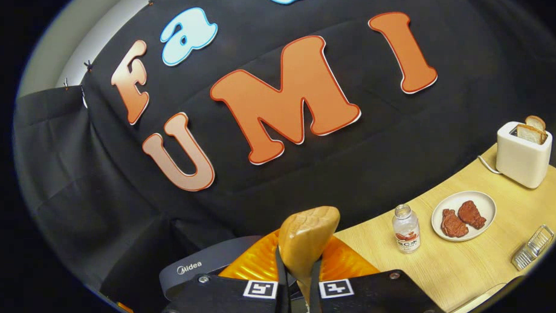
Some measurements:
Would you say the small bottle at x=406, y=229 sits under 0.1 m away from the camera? nope
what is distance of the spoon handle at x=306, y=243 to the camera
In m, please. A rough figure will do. 0.09 m
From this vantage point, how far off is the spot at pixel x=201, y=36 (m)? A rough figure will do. 0.45 m
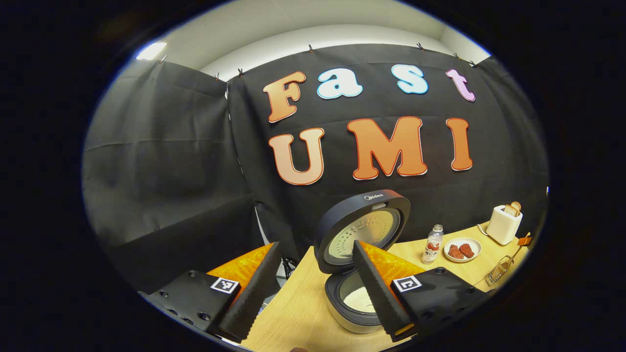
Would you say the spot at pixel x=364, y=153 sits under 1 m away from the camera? yep
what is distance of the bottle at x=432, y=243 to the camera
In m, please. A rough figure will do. 0.39 m
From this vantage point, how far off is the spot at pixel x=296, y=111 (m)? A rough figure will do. 0.73 m
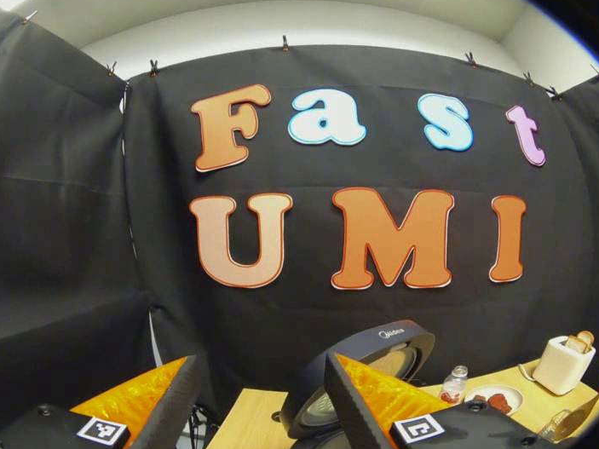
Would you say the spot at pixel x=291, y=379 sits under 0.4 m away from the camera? nope
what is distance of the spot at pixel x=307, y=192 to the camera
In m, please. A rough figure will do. 0.74 m
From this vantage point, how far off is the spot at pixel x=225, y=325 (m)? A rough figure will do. 0.82 m
